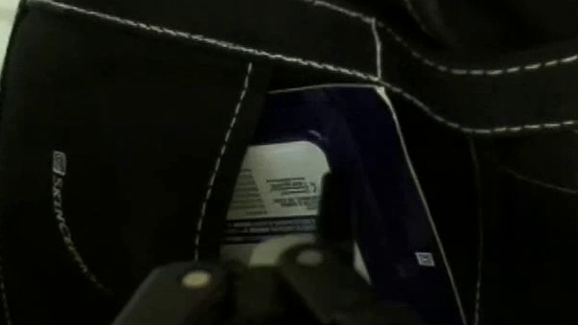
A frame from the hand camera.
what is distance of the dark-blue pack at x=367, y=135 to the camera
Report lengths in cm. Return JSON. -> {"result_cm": 24.9}
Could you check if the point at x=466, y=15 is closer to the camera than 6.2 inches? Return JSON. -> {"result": false}
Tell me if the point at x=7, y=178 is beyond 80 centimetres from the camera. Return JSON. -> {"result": false}
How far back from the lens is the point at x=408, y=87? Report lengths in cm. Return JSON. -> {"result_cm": 22.2}
